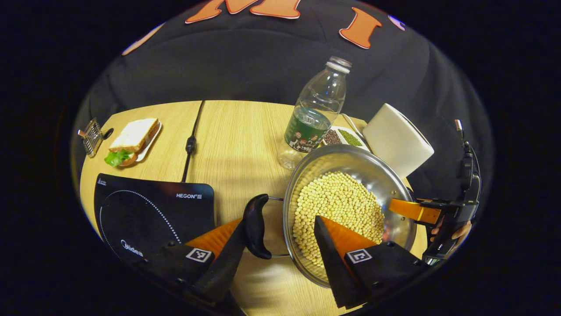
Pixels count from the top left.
In this picture, how far from the camera is the desk @ (236, 136)? Answer in a sentence. The desk @ (236, 136) has a depth from the camera of 29.6 centimeters.
In this picture, how far from the camera is the bottle @ (315, 118)? Answer in a sentence. The bottle @ (315, 118) has a depth from the camera of 17.0 centimeters.
In this picture, how far from the camera is the pot @ (350, 175)? Answer in a sentence. The pot @ (350, 175) has a depth from the camera of 25.7 centimeters.
In this picture, how far from the camera is the soybeans @ (337, 206)? Answer in a sentence. The soybeans @ (337, 206) has a depth from the camera of 21.6 centimeters.
